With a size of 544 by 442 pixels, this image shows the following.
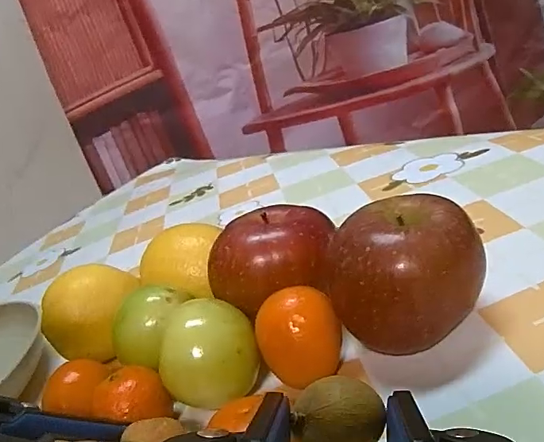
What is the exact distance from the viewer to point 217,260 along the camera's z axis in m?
0.277

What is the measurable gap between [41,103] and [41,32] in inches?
14.43

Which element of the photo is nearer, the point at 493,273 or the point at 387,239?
the point at 387,239

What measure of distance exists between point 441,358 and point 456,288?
3.4 centimetres

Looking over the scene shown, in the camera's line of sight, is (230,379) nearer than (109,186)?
Yes

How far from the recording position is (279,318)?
0.235m

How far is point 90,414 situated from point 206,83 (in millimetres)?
787

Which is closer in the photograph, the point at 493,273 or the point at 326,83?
the point at 493,273

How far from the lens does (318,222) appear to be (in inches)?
10.84

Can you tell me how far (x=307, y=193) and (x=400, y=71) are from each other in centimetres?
59.5

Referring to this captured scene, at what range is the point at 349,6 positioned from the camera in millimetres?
945

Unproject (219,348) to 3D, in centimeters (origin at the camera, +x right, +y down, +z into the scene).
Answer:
(-2.1, 5.1, 23.3)

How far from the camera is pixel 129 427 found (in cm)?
21.7

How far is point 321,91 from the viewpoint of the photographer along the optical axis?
3.262 feet

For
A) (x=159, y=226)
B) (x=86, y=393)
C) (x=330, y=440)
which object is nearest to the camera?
(x=330, y=440)

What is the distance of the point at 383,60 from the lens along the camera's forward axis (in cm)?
97.8

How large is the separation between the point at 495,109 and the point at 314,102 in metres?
0.333

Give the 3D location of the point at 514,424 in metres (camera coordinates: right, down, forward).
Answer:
(0.080, 0.068, 0.178)

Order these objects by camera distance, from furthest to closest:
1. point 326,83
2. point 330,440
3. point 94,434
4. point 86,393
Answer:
point 326,83, point 86,393, point 94,434, point 330,440

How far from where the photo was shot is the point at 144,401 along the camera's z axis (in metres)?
0.241

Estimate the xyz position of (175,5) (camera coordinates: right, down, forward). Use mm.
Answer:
(-163, -355, 926)

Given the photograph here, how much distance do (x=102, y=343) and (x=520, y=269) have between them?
0.223 metres

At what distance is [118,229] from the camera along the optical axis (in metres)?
0.587
